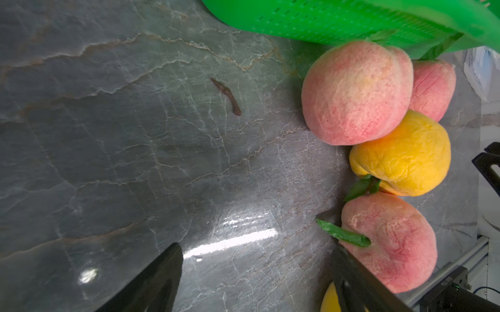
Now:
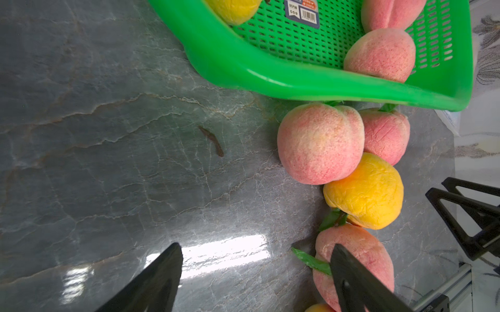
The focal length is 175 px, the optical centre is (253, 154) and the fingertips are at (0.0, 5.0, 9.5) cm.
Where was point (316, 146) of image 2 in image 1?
[359, 92]
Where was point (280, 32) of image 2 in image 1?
out of view
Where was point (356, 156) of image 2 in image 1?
[404, 106]
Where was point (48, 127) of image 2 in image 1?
[26, 70]
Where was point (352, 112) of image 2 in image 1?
[400, 51]
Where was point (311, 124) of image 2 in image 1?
[352, 64]
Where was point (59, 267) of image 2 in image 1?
[61, 240]
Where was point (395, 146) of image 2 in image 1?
[440, 100]
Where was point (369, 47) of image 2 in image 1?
out of view
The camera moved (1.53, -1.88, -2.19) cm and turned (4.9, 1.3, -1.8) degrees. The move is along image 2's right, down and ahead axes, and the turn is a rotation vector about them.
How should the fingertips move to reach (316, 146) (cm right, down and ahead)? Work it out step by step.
Match in image 1: (359, 92)
Lens distortion: small
With the camera's turn undone = (359, 92) rotated by (-4.9, -1.3, 1.8) degrees = (353, 112)
Shift in x = 353 - 316 = 37 px
Pixels from centre = 353 - 253 = 100 px
Depth = (focal length × move right - pixels from centre × move ahead) / shift = (175 × 1.53 - 100 × (-2.19)) / 37 = (267.75 - (-219)) / 37 = 486.75 / 37 = 13.2 cm
Right of the camera = (x - centre x) × depth / focal length = (316 - 253) × 13.2 / 175 = 4.8 cm
Down from the camera = (y - centre y) × depth / focal length = (146 - 154) × 13.2 / 175 = -0.6 cm
From the fingertips = (right, down, depth) - fingertips = (4.8, -0.6, 13.2) - (0.0, 5.0, 9.5) = (4.8, -5.6, 3.7) cm
Between the fingers? no
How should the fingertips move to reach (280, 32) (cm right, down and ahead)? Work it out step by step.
Match in image 1: out of view, so can't triangulate
Depth by eye ≈ 18.5 cm
Right of the camera ≈ 2.9 cm
Down from the camera ≈ -12.2 cm
From the fingertips = (right, down, depth) - fingertips = (2.9, -12.2, 18.5) - (0.0, 5.0, 9.5) = (2.9, -17.2, 9.0) cm
Between the fingers? no
